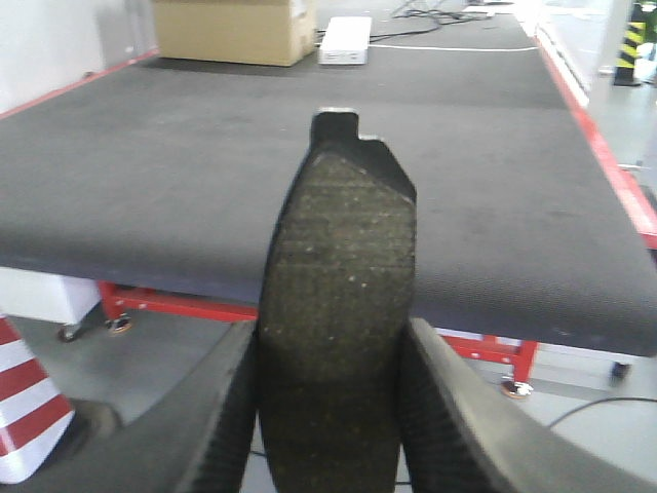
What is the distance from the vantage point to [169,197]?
0.82 meters

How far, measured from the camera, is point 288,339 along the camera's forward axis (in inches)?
4.60

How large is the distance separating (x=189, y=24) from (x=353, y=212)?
64.14 inches

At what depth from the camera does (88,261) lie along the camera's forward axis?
0.73 meters

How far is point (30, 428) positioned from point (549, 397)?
1362 mm

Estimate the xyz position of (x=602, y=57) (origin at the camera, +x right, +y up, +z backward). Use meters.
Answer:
(0.595, 0.375, -1.107)

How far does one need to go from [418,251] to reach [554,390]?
1085mm

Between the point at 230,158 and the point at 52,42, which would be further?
the point at 52,42

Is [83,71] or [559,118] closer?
[559,118]

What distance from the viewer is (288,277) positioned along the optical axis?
0.12 meters

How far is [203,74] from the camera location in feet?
4.86

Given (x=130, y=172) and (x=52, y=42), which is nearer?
(x=130, y=172)

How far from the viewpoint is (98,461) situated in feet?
0.23

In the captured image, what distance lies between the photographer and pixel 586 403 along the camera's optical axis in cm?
146.1

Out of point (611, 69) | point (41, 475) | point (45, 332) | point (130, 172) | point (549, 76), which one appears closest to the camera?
point (41, 475)

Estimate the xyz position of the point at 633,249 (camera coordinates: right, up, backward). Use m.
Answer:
(0.399, -0.025, -0.665)

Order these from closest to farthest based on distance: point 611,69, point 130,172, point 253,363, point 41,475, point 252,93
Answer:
point 41,475, point 253,363, point 130,172, point 611,69, point 252,93

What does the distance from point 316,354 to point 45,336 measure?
77.27 inches

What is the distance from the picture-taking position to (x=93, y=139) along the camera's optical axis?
103.7 cm

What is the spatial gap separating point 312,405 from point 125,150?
964 millimetres

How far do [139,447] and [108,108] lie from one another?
127.6 centimetres

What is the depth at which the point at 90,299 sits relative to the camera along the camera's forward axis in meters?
1.65

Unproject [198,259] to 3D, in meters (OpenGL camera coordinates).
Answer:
(-0.178, -0.041, -0.697)
